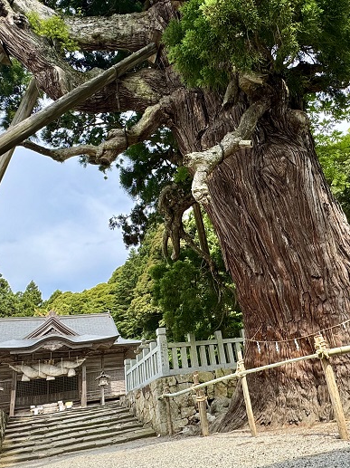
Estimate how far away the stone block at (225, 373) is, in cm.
602.0
